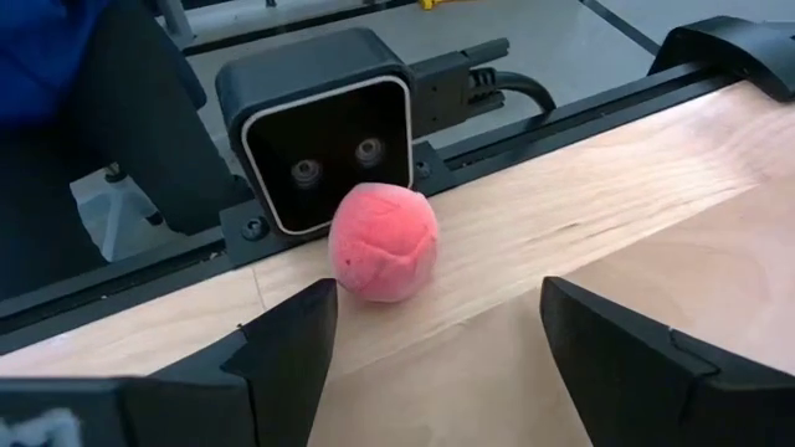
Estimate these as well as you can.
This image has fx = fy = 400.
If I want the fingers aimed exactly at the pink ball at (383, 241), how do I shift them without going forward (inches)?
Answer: left by 0.6 inches; up by 0.6 inches
